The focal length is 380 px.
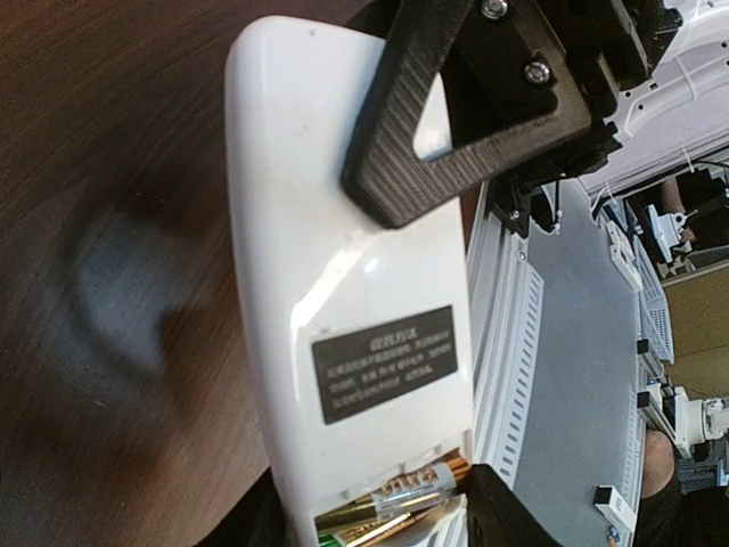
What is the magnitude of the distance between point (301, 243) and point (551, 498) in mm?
408

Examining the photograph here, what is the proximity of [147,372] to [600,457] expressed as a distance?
53.0 cm

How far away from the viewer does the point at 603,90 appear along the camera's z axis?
0.089 m

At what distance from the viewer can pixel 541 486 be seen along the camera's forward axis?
0.327 m

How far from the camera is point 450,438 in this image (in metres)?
0.092

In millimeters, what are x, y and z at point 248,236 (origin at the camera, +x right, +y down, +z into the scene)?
(-22, -8, 63)

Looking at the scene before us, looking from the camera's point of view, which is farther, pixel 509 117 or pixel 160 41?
pixel 160 41

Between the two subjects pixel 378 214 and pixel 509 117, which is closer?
pixel 378 214

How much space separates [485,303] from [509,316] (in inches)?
1.45

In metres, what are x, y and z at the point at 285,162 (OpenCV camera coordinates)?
(-0.015, -0.021, 0.063)

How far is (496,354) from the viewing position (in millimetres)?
336

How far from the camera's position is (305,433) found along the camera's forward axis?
0.225 feet

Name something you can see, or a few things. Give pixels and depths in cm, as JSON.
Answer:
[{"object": "remote control", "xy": [342, 286], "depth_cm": 7.1}]

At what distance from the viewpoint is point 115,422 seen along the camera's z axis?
15.1cm

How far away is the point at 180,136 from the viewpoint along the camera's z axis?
21.1cm

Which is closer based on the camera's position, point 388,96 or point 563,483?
point 388,96

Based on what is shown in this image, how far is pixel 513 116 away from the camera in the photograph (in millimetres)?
97

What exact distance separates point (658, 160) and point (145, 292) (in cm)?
76.0
